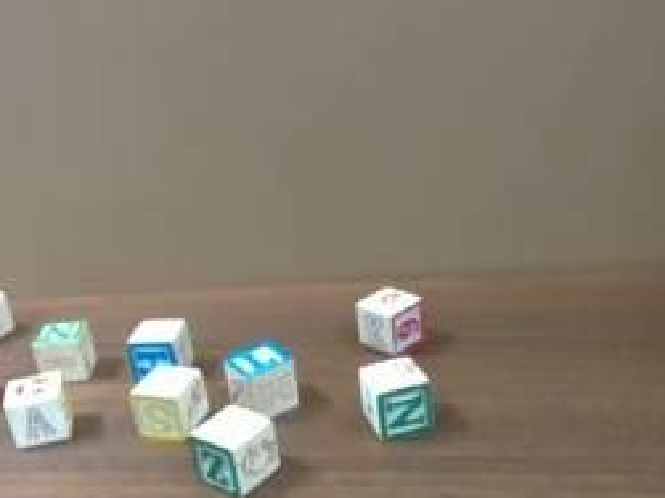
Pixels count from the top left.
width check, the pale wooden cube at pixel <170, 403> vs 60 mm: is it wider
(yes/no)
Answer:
No.
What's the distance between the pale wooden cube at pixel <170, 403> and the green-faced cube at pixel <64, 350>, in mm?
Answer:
113 mm.
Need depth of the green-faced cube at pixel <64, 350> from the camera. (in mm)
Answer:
539 mm.
